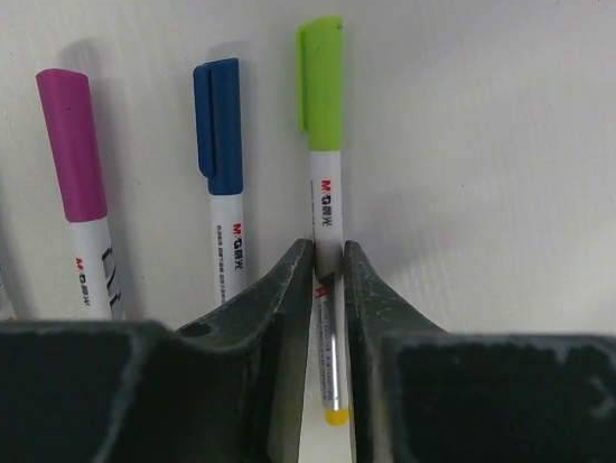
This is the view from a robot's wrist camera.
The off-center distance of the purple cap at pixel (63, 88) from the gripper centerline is eight centimetres to the left.
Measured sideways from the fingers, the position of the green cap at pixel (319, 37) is one centimetre to the left.
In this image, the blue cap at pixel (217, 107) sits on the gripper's left.
